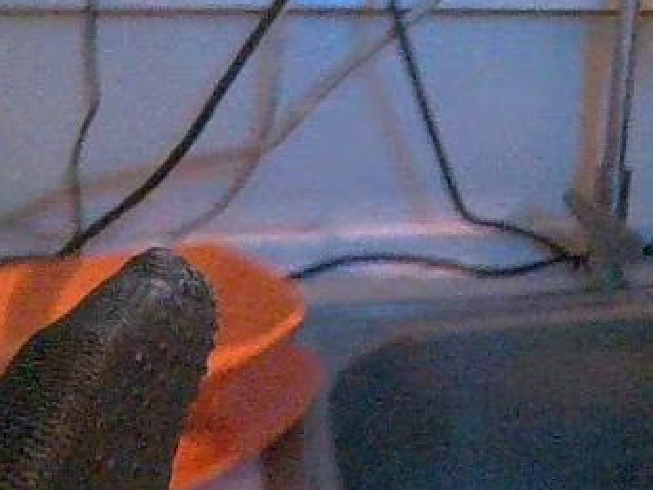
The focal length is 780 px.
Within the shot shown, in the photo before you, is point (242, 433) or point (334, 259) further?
point (334, 259)

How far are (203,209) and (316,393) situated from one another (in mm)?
190

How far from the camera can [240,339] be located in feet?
1.35

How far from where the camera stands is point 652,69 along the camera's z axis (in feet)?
1.87

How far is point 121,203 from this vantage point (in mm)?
497

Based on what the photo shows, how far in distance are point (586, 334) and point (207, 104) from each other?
29.5 centimetres

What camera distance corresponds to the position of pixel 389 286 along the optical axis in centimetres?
56.8

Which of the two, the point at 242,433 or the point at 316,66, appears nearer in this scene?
the point at 242,433

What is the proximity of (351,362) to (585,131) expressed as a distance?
0.829 feet

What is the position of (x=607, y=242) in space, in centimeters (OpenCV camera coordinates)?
(19.4, -0.2, 52.5)

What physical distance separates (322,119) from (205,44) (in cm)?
9.2

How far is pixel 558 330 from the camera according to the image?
52.4 centimetres

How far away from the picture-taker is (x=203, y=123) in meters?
0.48

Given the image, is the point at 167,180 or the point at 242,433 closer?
the point at 242,433

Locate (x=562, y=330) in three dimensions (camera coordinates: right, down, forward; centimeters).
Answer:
(16.1, 5.9, 52.4)

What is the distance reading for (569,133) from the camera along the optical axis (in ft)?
1.84

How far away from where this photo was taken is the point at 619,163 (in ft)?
1.78

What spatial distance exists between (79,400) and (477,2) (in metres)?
0.50

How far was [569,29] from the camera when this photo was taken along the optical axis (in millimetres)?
540

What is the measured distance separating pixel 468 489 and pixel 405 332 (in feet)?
0.41

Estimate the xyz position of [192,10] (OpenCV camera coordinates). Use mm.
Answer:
(-87, -152, 511)
